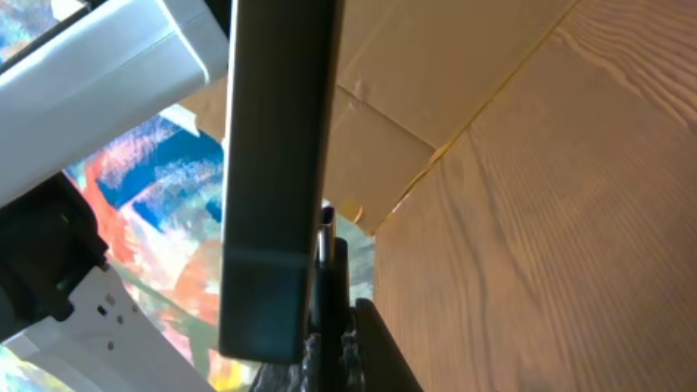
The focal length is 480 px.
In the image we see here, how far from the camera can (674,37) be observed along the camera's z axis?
462mm

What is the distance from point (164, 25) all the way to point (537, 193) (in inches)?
17.29

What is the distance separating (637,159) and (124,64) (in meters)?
0.41

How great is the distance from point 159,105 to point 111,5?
0.05 metres

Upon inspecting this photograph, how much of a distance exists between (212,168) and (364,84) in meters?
0.34

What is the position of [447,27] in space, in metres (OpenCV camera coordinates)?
(0.151, -0.260, 0.730)

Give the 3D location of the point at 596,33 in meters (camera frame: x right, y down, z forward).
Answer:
(0.307, -0.203, 0.598)

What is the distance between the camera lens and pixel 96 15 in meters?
0.20

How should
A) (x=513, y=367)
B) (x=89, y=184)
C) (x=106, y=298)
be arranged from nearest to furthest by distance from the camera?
(x=106, y=298) < (x=513, y=367) < (x=89, y=184)

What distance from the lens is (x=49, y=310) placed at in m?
0.28

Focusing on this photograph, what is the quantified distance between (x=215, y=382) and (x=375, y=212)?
0.63 m

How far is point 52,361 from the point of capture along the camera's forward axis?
11.23 inches

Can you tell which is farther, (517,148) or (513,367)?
(517,148)

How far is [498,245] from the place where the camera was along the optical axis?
1.767 feet

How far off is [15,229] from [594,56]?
60.2cm

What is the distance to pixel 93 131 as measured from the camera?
0.22 m

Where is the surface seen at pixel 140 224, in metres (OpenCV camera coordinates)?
(-0.435, 0.060, 0.978)

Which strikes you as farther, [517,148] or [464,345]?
[517,148]

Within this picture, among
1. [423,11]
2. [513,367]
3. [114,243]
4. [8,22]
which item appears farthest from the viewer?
[114,243]

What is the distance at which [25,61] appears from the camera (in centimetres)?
21.1

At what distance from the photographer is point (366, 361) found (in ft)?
0.23

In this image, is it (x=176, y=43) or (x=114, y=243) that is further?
(x=114, y=243)

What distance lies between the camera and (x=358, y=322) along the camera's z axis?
83mm
